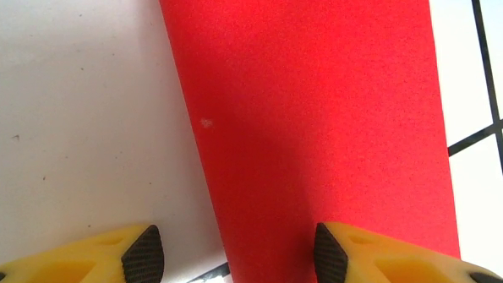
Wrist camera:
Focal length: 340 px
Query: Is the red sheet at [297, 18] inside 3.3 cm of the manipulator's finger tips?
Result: No
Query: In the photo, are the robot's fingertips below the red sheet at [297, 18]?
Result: Yes
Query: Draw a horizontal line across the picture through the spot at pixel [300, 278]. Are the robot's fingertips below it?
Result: No
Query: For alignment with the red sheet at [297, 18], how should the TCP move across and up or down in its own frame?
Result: Right 1.8 cm and up 5.4 cm
